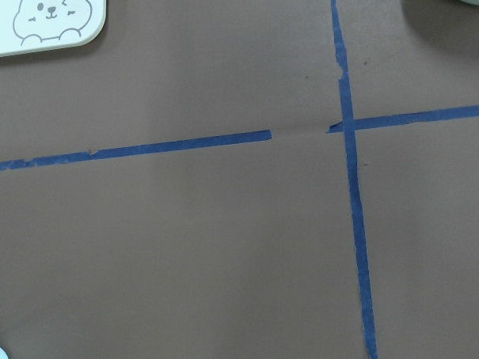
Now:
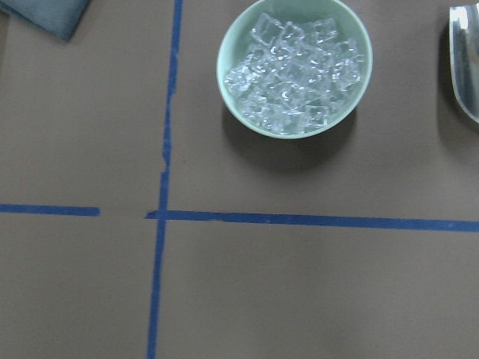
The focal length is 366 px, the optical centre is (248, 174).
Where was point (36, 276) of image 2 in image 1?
[204, 217]
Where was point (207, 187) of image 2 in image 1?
[399, 87]
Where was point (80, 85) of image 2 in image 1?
[225, 2]
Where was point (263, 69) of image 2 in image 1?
out of view
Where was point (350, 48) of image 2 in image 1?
out of view
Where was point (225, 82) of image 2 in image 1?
out of view
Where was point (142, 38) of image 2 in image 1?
out of view
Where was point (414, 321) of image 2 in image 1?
out of view
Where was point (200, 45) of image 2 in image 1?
out of view
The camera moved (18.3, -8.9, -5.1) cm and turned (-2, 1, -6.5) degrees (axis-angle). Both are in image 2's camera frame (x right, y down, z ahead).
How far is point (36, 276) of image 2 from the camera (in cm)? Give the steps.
Same point in image 1: (204, 217)
Lens distortion: small
Corrected for the turn = (204, 217) rotated by (2, -1, 6.5) degrees = (194, 199)
Shift in x = 194 − 36 = 158 px
Pixels from centre = 194 − 248 = -54 px
Depth = (focal length × move right − pixels from centre × move ahead) / shift = (366 × 18.3 − (-54) × (-5.1)) / 158 = (6697.8 − 275.4) / 158 = 6422.4 / 158 = 40.6 cm
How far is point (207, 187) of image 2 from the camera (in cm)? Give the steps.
Same point in image 1: (399, 87)
Lens distortion: small
Corrected for the turn = (399, 87) rotated by (2, -1, 6.5) degrees = (402, 91)
Shift in x = 402 − 207 = 195 px
Pixels from centre = 402 − 248 = 154 px
Depth = (focal length × move right − pixels from centre × move ahead) / shift = (366 × 18.3 − 154 × (-5.1)) / 195 = (6697.8 − (-785.4)) / 195 = 7483.2 / 195 = 38.4 cm
